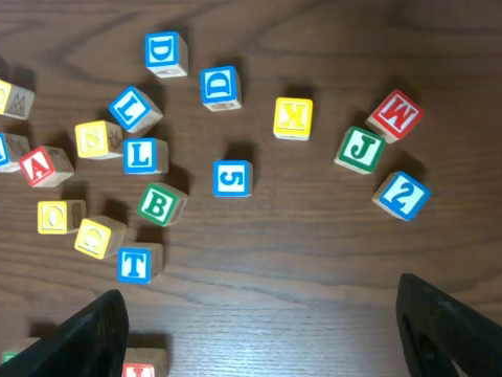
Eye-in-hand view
**Question:** How long is a straight line from the fingertips to the blue-bordered cube seen at (x=166, y=52)?
**Answer:** 26cm

**Question:** Find: distance between gripper tips and the blue-rimmed cube seen at (x=402, y=197).
**Answer:** 21cm

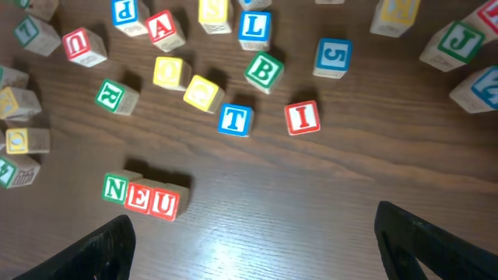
**Question:** How long is a straight line from the fingertips to the green-faced cube seen at (x=263, y=74)?
**Answer:** 19cm

**Question:** Find: distance between gripper tips and the blue-rimmed cube seen at (x=254, y=31).
**Answer:** 21cm

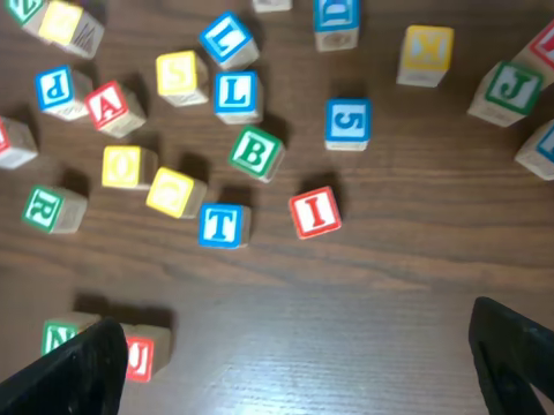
**Question:** How long is a straight line from the fingertips to the blue-rimmed cube seen at (x=226, y=39)?
**Answer:** 24cm

**Question:** Find: distance between gripper tips and the green-faced cube seen at (x=257, y=153).
**Answer:** 19cm

